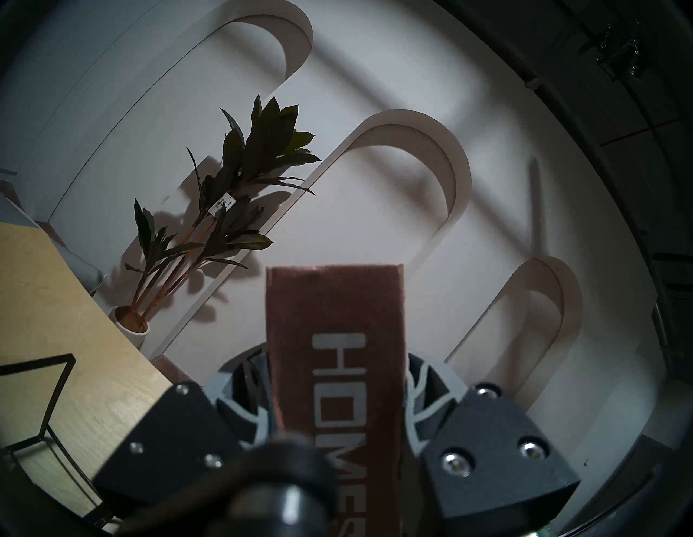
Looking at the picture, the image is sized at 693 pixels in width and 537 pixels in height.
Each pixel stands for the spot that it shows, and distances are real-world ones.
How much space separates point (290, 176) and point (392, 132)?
76.7 cm

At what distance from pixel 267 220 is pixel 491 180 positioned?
1.354m

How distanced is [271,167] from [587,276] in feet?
7.235

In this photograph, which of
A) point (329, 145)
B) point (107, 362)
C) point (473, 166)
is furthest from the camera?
point (473, 166)

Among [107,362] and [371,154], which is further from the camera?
[371,154]

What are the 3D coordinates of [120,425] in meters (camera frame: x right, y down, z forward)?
(-0.284, 0.205, 0.275)

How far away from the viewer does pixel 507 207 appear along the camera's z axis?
1.540m

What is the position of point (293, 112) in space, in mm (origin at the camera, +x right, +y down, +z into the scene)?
(-202, -651, 1062)

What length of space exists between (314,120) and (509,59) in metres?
1.515

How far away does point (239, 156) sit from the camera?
1146mm

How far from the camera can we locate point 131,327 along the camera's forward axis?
118.5 centimetres

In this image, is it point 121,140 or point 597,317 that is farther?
point 597,317

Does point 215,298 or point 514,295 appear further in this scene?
point 514,295

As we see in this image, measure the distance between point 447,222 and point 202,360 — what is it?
176.7cm

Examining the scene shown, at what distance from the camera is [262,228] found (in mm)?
1429

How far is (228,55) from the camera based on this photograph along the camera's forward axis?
4.989 ft

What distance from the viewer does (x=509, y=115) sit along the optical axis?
1.543 meters

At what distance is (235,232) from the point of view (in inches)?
51.96

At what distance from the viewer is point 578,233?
1605 mm

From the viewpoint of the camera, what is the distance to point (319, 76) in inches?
55.35

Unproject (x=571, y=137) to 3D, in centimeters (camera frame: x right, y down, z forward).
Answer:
(170.5, -95.6, 160.7)

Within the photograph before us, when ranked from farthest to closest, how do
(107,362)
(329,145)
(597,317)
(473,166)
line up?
(597,317), (473,166), (329,145), (107,362)

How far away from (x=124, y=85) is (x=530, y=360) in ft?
10.882
